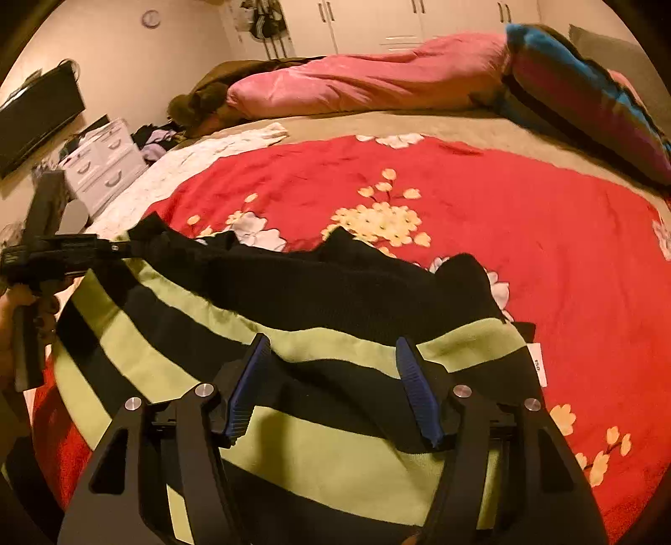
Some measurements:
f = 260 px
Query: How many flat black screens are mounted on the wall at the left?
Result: There is one black screen on the wall.
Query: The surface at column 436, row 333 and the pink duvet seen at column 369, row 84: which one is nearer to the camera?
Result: the surface at column 436, row 333
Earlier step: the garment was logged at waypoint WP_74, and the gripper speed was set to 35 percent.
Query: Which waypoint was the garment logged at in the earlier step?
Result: The garment was logged at waypoint WP_74.
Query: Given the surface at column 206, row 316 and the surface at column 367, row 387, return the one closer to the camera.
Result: the surface at column 367, row 387
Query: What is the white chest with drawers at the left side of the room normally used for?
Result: It is normally used for storing clothes and other belongings.
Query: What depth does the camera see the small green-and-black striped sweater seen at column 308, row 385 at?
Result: 12 centimeters
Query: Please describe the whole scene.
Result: The view shows a bed in a bedroom, with a striped garment lying on a red flowered cover in front of dark gripper fingers. Pink bedding and a colorful striped pillow or cushion are farther back on the bed, with white cabinets behind. At the left edge, a hand holds another dark gripper near the garment.
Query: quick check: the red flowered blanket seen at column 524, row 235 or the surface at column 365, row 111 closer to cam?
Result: the red flowered blanket seen at column 524, row 235
